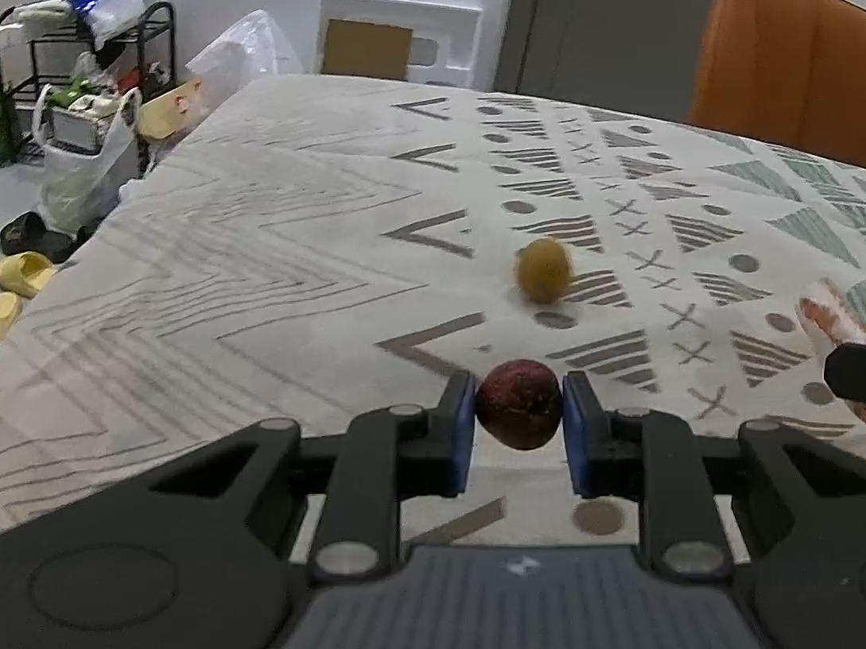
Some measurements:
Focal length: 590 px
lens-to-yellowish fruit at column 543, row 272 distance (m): 0.26
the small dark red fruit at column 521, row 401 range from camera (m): 0.13
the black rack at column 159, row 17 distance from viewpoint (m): 1.41
